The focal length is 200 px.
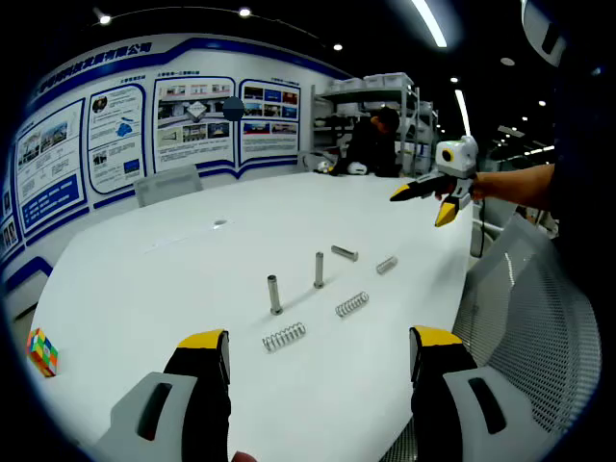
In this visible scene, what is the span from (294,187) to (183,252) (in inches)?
27.09

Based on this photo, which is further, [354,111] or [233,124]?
[354,111]

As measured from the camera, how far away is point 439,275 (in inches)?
13.09

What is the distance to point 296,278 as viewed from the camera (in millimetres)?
329

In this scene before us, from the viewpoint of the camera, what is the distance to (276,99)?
2106 millimetres

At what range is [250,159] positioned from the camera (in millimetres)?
2222

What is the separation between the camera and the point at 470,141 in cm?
25.5

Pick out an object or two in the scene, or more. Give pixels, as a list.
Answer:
- colour cube (41, 351)

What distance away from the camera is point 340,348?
20.8 cm

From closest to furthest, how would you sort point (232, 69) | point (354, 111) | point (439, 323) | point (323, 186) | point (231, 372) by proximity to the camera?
1. point (231, 372)
2. point (439, 323)
3. point (323, 186)
4. point (232, 69)
5. point (354, 111)

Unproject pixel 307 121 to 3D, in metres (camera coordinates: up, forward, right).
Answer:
(1.625, 2.566, -0.098)

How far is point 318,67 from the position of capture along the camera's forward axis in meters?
2.271

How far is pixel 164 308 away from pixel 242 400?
0.192 metres

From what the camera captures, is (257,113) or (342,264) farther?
(257,113)

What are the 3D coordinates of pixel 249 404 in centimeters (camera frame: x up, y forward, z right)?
(-16.1, 13.9, -6.2)

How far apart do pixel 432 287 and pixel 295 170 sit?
2.666 meters

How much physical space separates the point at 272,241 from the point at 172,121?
1.971 meters

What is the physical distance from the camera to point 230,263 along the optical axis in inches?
14.30
